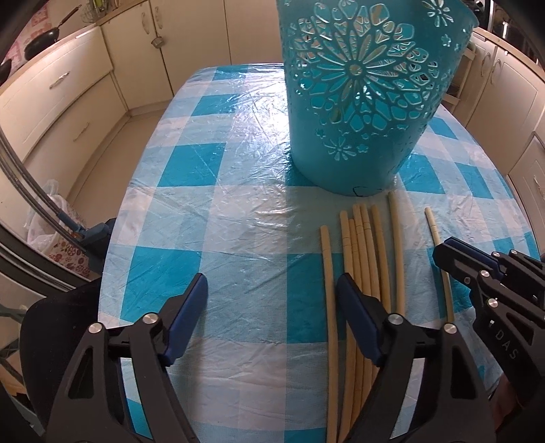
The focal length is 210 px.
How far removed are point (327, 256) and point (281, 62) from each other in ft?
3.407

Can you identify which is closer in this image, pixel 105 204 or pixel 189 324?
pixel 189 324

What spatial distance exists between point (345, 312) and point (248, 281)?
0.060m

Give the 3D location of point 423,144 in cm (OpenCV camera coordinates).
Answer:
(18.9, -9.5, 19.6)

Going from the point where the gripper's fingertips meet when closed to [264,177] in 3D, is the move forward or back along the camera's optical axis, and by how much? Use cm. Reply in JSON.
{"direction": "forward", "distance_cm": 3.6}

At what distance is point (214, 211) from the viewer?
0.492 feet

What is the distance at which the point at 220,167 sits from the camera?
17.3 centimetres

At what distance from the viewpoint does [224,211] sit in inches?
5.90

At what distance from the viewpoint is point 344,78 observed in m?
0.078

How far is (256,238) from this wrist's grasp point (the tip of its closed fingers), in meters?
0.027

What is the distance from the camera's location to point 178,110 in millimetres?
230

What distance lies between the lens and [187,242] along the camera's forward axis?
0.137m

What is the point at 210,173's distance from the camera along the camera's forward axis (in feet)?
0.557

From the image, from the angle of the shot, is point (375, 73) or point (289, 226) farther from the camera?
point (289, 226)

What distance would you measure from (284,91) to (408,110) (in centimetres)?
21.1

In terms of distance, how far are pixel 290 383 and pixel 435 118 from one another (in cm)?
39.4

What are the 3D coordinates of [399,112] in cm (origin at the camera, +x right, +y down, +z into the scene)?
(6.6, -5.6, 8.3)

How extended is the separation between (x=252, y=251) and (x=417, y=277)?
4.62 inches

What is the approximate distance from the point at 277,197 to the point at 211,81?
255 millimetres

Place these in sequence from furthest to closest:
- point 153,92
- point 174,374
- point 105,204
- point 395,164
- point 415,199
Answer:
point 153,92 → point 105,204 → point 415,199 → point 395,164 → point 174,374

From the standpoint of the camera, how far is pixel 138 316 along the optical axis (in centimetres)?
10.7

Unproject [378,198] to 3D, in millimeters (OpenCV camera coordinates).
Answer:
(88, -19, 154)

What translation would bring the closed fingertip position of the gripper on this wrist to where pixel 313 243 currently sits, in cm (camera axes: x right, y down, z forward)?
(2.8, -2.0, 0.5)

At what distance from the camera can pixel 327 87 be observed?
3.48 inches

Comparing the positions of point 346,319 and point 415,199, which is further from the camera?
point 415,199

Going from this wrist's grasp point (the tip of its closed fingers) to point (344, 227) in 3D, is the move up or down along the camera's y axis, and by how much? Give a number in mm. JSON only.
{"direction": "up", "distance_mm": 30}

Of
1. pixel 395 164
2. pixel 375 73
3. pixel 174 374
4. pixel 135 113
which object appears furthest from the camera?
pixel 135 113
